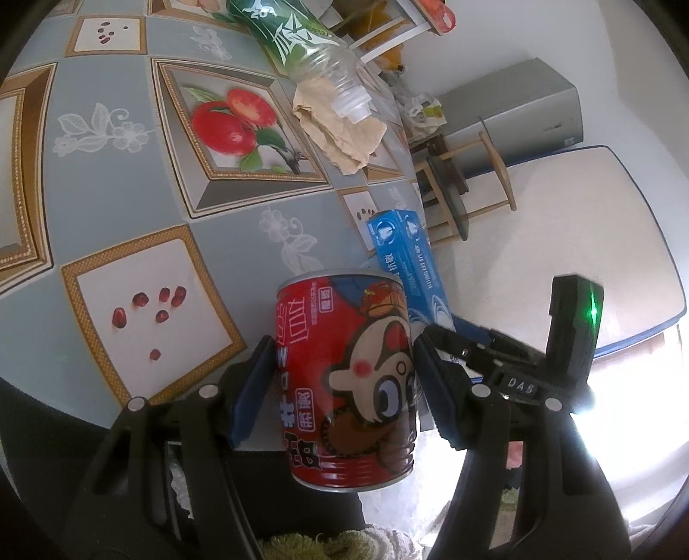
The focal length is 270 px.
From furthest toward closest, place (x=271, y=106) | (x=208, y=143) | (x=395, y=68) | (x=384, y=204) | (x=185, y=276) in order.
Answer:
(x=395, y=68) → (x=384, y=204) → (x=271, y=106) → (x=208, y=143) → (x=185, y=276)

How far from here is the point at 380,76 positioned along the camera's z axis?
1.398 m

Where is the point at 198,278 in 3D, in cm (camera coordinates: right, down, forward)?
(-6.6, 0.2, 10.6)

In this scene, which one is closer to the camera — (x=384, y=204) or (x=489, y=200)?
(x=384, y=204)

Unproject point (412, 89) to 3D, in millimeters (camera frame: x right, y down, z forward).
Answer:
(568, -1580, 1816)

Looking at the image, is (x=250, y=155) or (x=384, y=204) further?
(x=384, y=204)

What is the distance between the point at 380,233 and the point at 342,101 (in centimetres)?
13.3

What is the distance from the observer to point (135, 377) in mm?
70

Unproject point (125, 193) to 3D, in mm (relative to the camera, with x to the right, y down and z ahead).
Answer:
(-97, -36, 82)

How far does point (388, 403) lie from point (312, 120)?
0.226m

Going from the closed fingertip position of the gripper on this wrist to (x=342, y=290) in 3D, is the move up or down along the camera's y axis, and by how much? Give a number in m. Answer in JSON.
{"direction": "up", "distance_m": 0.029}

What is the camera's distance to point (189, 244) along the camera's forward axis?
4.15 inches

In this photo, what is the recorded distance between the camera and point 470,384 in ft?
0.254

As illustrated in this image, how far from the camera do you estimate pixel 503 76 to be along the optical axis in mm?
1394

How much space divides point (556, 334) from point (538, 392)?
6.5 cm

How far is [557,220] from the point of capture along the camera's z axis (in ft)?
4.106

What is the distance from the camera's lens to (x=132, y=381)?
6.8 centimetres

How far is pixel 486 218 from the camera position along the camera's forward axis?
62.31 inches

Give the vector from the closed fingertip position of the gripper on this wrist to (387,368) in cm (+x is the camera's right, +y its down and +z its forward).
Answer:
(1.5, -0.1, -4.0)

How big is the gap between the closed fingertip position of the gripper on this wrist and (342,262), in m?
0.077

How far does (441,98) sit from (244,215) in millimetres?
2373

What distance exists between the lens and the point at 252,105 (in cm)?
16.2

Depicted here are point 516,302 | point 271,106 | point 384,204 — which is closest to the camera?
point 271,106

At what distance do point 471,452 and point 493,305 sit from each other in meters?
1.543

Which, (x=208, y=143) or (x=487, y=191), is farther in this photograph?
(x=487, y=191)

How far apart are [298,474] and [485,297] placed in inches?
61.60

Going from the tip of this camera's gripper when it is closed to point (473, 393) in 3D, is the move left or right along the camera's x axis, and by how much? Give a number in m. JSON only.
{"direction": "right", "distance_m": 0.040}
